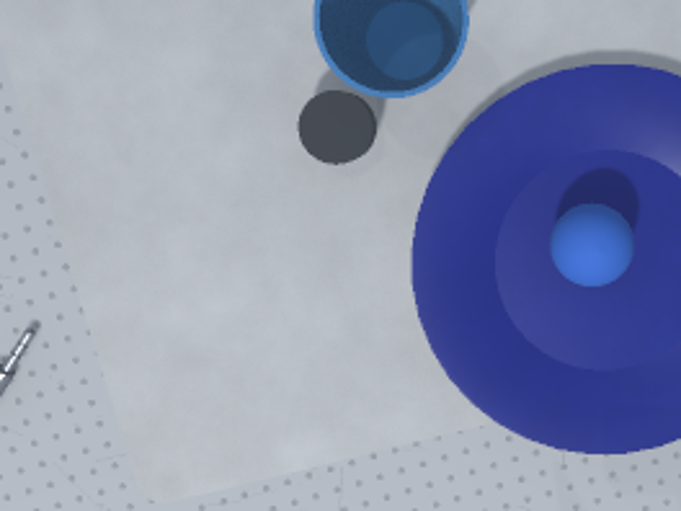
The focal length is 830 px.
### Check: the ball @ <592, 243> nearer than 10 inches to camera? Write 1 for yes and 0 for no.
0

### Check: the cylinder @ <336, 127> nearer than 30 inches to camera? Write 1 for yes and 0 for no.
1

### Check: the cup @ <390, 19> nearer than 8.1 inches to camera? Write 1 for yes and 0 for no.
0

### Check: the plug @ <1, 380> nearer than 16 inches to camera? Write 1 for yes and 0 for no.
0

